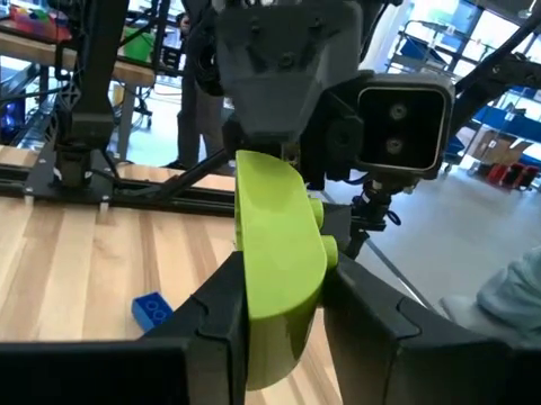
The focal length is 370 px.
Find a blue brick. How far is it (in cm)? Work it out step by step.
Position in the image: (151, 308)
Opposite edges: (136, 318), (165, 301)
Span in the image = √((165 - 136)² + (318 - 301)²) = 34 px
True span ≈ 3.6 cm
Distance from the camera = focal length × true span / span in the image = 370 × 3.6 / 34 = 39.2 cm
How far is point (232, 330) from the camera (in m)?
0.06
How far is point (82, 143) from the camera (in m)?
0.54
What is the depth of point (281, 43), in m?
0.15
